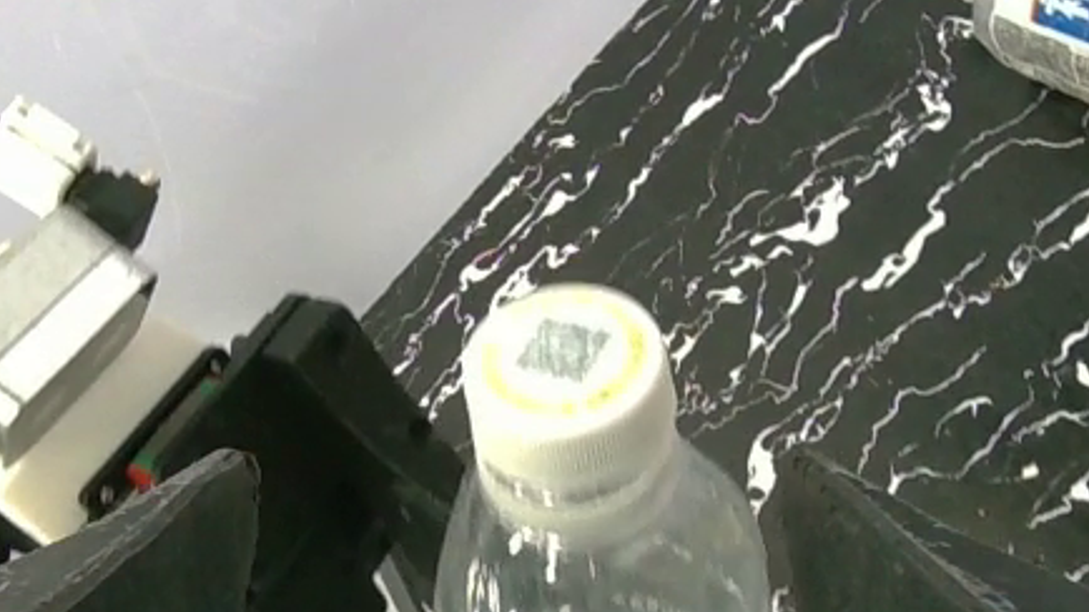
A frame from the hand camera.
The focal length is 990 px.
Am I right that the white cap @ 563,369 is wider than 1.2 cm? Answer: Yep.
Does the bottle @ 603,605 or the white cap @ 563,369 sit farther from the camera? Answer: The bottle.
